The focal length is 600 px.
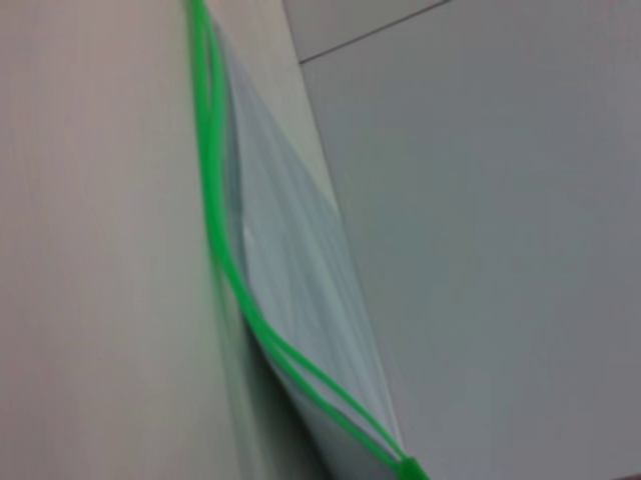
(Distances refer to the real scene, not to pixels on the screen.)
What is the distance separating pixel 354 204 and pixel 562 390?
9.21 inches

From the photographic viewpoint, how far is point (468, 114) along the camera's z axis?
0.517 meters

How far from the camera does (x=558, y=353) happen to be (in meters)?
0.500

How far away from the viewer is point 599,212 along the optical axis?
1.609 feet

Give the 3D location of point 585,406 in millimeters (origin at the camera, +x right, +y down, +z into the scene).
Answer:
(209, 134, 496)

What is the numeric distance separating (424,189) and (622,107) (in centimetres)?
16.7

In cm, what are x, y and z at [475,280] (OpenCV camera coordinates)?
(12.6, 3.3, 51.7)

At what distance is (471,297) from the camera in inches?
20.40

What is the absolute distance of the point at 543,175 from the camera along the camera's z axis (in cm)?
50.1

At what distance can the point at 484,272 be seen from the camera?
51.5cm

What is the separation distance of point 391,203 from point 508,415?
0.673 feet

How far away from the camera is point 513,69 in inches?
19.94

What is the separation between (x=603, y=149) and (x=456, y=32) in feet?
0.510

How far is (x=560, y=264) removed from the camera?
498 mm

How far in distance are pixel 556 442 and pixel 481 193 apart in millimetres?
215

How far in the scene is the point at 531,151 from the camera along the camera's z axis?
0.503 m

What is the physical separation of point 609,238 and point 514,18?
19.6cm

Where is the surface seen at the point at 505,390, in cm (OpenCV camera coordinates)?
(14.9, 12.5, 51.2)
